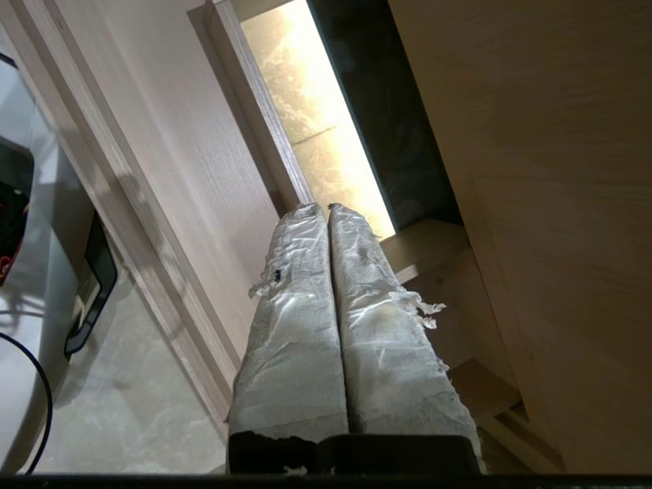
In the real scene, the spot at pixel <455, 304> and the open drawer at <187, 154> are separated by 18 inches, point to point.
Seen from the camera, the open drawer at <187, 154> lies at a depth of 22 inches.
Seen from the camera, the spot at pixel <421, 196> lies at a depth of 27 inches.
In this image, the depth of the spot at pixel <273, 215> is roughly 23 inches.
The z-distance from the camera to the spot at pixel <224, 220> is 23 inches.
Judging by eye, the spot at pixel <455, 304> is 28 inches from the camera.
From the viewpoint of this photo, the spot at pixel <509, 48> is 14 inches away.
From the lens, the spot at pixel <243, 311> is about 24 inches away.
